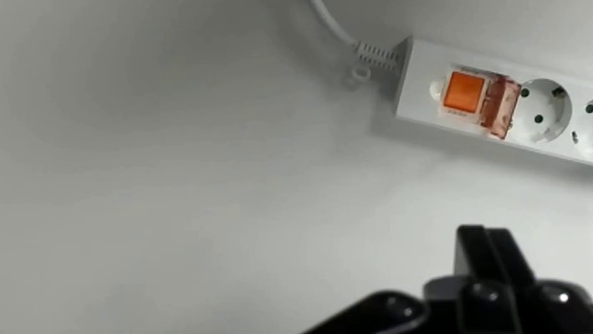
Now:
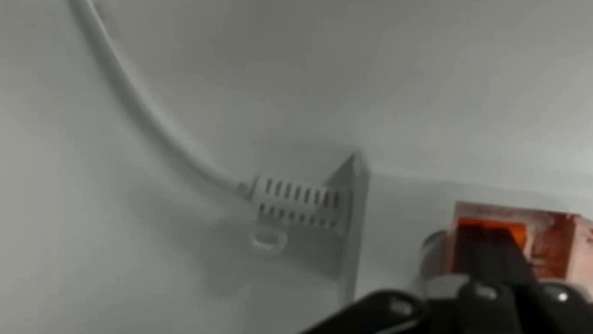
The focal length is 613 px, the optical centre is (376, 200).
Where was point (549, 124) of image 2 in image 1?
[512, 34]
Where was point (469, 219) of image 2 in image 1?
[457, 73]
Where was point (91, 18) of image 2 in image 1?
out of view
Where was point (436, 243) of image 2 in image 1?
[440, 83]
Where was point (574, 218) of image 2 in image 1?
[506, 78]
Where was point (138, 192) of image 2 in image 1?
[300, 41]
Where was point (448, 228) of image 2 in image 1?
[447, 76]
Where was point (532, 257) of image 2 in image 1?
[486, 95]
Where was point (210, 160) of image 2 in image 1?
[337, 29]
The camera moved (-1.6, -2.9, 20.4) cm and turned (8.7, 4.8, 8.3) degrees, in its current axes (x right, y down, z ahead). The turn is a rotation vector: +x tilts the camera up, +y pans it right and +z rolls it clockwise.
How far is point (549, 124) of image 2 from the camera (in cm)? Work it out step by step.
Match in image 1: (512, 34)
Lens distortion: small
Without the rotation = (512, 34) rotated by (-8.7, -4.8, -8.3) degrees = (438, 119)
Disparity in x = 438 - 549 = -111 px
Pixels from centre = 438 - 376 = 62 px
Depth = (focal length · move right - pixels from centre · move ahead) / disparity = (613 · (-1.6) - 62 · 20.4) / (-111) = (-980.8 - 1264.8) / (-111) = -2245.6 / (-111) = 20.2 cm
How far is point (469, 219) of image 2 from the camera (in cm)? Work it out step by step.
Match in image 1: (457, 73)
Lens distortion: small
Without the rotation = (457, 73) rotated by (-8.7, -4.8, -8.3) degrees = (392, 162)
Disparity in x = 392 - 469 = -77 px
Pixels from centre = 392 - 376 = 16 px
Depth = (focal length · move right - pixels from centre · move ahead) / disparity = (613 · (-1.6) - 16 · 20.4) / (-77) = (-980.8 - 326.4) / (-77) = -1307.2 / (-77) = 17.0 cm
